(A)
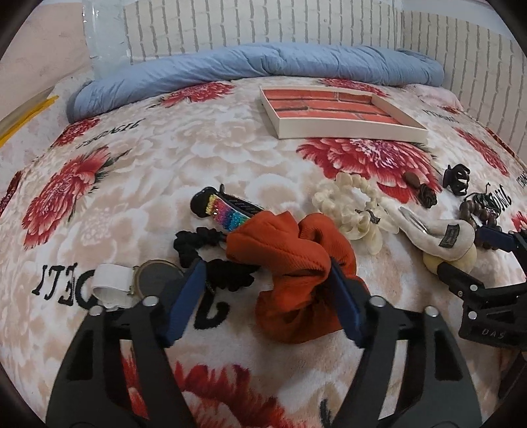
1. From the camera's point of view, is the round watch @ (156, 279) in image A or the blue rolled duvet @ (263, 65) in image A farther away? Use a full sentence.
Depth comparison of the blue rolled duvet @ (263, 65) in image A and the round watch @ (156, 279) in image A: the farther is the blue rolled duvet.
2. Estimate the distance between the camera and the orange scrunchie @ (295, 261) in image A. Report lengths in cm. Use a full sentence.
The camera sees the orange scrunchie @ (295, 261) in image A at a depth of 8.9 cm.
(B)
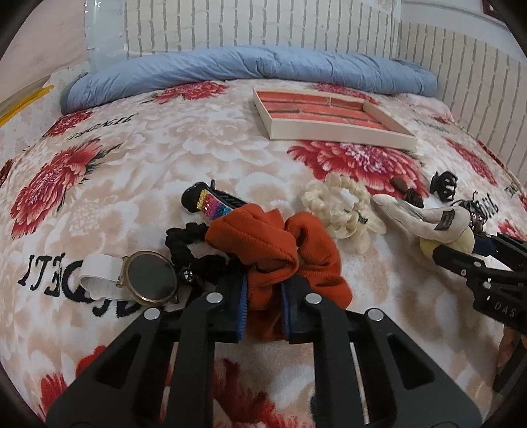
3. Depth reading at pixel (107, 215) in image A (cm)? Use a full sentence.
In camera coordinates, pixel (107, 215) in image A has a depth of 19.3 cm.
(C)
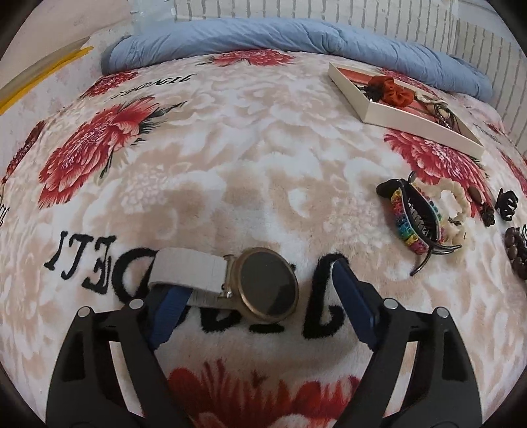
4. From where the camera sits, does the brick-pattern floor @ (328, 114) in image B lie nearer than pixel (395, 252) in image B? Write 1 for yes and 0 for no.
0
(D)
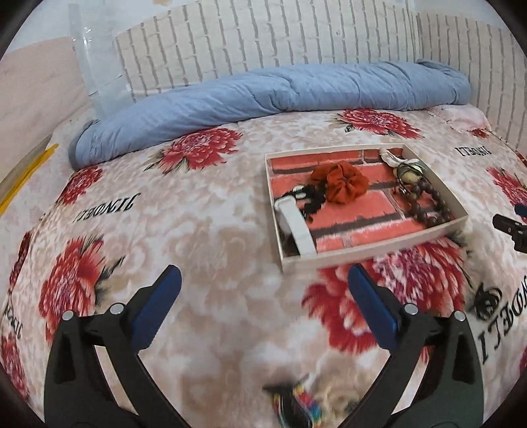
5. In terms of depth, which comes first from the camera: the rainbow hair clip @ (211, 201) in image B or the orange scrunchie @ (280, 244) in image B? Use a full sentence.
Between the rainbow hair clip @ (211, 201) in image B and the orange scrunchie @ (280, 244) in image B, the one closer to the camera is the orange scrunchie.
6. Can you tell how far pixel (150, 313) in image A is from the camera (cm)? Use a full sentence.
The distance from the camera to pixel (150, 313) in image A is 6.3 cm.
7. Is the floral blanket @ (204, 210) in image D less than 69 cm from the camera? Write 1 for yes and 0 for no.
1
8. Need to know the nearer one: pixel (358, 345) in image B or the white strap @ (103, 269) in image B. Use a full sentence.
The nearer to the camera, of pixel (358, 345) in image B and the white strap @ (103, 269) in image B, is pixel (358, 345) in image B.
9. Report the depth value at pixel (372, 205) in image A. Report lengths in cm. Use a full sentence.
From where the picture was taken, pixel (372, 205) in image A is about 17.5 cm away.
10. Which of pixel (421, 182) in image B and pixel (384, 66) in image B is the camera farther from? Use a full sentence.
Out of pixel (421, 182) in image B and pixel (384, 66) in image B, the one further from the camera is pixel (384, 66) in image B.
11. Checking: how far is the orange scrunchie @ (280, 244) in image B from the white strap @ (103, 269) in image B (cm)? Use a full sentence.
distance from the orange scrunchie @ (280, 244) in image B to the white strap @ (103, 269) in image B is roughly 12.4 cm
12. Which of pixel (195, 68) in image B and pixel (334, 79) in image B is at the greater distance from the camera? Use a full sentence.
Comparing how far pixel (195, 68) in image B and pixel (334, 79) in image B are from the camera, the farther is pixel (334, 79) in image B.
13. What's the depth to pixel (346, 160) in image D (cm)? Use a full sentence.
From the lens, pixel (346, 160) in image D is about 39.7 cm away.
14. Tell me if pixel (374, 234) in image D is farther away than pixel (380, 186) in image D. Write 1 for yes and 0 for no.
0
